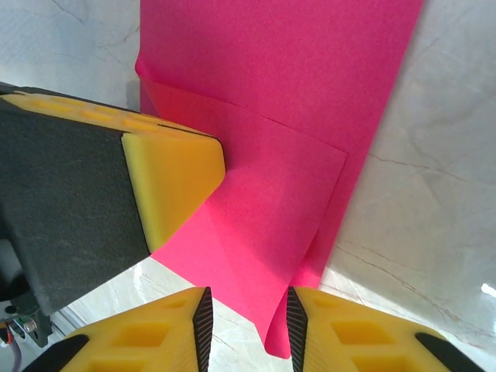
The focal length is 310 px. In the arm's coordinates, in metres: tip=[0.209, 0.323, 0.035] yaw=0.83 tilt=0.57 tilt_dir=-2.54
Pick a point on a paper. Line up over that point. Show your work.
Paper: at (300, 69)
Where the gripper would land: (285, 261)
Offset right in the image ≈ 0.004 m
Offset up in the image ≈ 0.067 m
Image right, in the arm's axes = (cos(yaw), sin(yaw)) = (cos(0.83), sin(0.83)) = (0.675, 0.738)
Image up, in the arm's axes = (-sin(yaw), cos(yaw)) = (-0.738, 0.675)
Move = offset right × image right + offset up × image up = 0.004 × (0.675, 0.738) + 0.067 × (-0.738, 0.675) = (-0.047, 0.048) m
New position = tip + move = (0.209, 0.323) + (-0.047, 0.048) = (0.162, 0.371) m
Length of the move = √((-0.047)² + 0.048²) = 0.067 m
Lined up before the move (within 0.02 m)? 0.067 ≥ 0.02, so no
